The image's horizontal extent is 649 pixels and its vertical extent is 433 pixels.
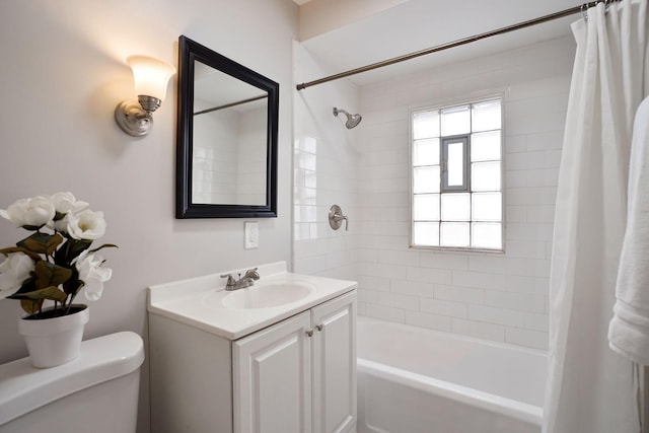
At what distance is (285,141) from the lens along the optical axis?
1.94m

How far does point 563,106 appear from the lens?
76.9 inches

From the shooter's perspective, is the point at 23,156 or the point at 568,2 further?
the point at 568,2

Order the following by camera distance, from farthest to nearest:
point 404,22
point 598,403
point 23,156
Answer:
point 404,22
point 598,403
point 23,156

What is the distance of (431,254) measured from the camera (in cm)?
240

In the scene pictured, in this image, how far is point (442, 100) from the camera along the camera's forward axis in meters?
2.34

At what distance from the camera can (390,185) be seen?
2.59m

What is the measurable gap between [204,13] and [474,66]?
1.87 m

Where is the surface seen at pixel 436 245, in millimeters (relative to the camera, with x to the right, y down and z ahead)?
(886, 232, 2371)

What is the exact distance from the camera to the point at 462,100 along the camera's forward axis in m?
2.25

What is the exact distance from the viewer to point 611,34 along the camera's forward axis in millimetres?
1216

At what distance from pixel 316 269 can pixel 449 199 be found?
3.88 feet

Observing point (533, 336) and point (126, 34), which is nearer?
point (126, 34)

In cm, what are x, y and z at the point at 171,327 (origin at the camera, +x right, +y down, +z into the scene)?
(-58, 42, 114)

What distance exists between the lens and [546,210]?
1.99 meters

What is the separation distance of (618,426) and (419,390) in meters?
0.73

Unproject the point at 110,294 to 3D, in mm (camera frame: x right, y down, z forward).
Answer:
(-796, 290, 1113)

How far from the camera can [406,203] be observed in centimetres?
252

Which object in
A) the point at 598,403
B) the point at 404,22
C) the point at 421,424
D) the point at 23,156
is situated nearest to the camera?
the point at 23,156

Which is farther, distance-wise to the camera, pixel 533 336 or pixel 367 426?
pixel 533 336

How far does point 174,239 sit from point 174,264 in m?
0.11

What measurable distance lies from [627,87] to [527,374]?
170cm

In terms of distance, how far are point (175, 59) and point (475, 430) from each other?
217 cm
